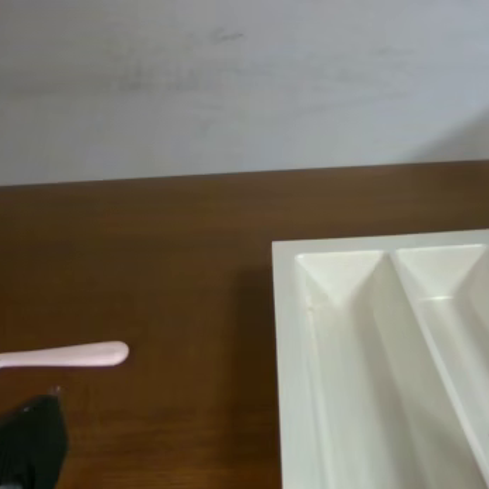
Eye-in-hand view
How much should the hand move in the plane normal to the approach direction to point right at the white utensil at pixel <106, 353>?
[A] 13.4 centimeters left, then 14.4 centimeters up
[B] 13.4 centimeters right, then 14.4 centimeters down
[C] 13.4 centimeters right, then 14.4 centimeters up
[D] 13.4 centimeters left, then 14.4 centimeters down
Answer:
[D]
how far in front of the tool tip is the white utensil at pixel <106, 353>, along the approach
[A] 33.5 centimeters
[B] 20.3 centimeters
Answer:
[B]
